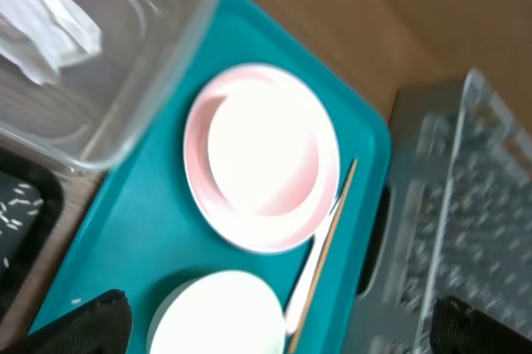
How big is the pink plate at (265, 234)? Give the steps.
Actual size ≈ 18.5 cm
Edges: (261, 65), (261, 252)
Size in the image = 252 − 65 = 187 px
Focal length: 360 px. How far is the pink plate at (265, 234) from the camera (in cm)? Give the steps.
Depth = focal length × actual size / size in the image = 360 × 18.5 / 187 = 35.6 cm
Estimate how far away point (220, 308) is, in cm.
32.1
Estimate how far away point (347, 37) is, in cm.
47.5
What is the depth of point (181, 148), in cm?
32.2
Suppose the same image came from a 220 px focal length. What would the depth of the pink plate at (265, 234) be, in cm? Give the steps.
Depth = focal length × actual size / size in the image = 220 × 18.5 / 187 = 21.8 cm
